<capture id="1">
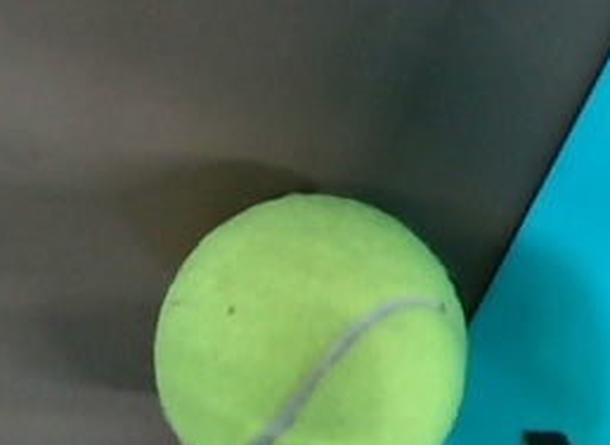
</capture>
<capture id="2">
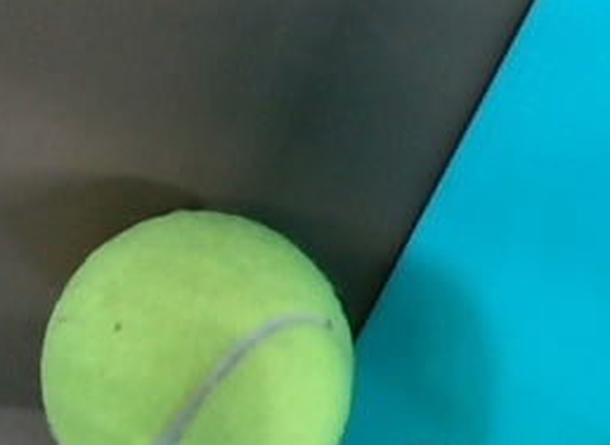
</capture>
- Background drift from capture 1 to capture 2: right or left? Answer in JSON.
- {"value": "left"}
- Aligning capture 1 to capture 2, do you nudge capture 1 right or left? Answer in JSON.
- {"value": "left"}
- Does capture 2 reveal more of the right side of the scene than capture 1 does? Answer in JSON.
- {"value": "yes"}
